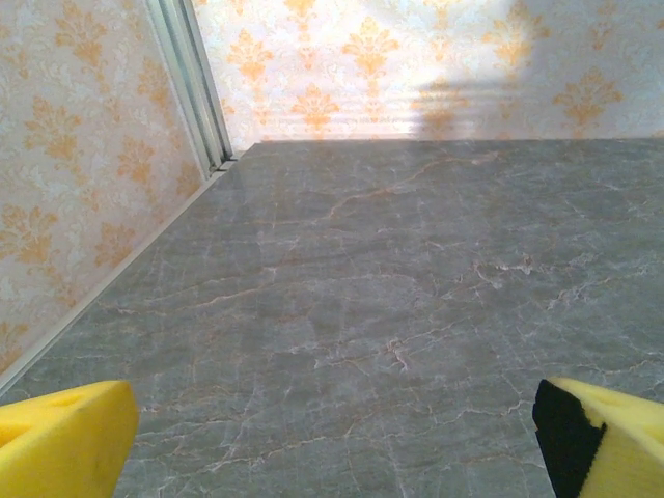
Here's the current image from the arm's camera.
| estimated depth of pixel (385, 230) | 32.4 cm. |
| sensor-to-pixel (334, 88) distance | 46.7 cm. |
| more distant of pixel (598, 311) / pixel (609, 145) | Pixel (609, 145). |
| camera-to-pixel (341, 249) distance | 31.2 cm. |
